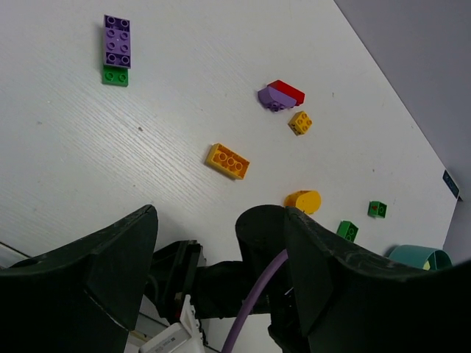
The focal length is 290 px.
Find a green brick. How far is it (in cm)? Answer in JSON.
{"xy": [347, 231], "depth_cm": 58.9}
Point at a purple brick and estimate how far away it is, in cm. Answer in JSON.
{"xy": [272, 98], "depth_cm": 48.6}
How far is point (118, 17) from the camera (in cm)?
39.3
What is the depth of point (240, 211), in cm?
48.5
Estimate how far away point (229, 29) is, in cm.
48.1
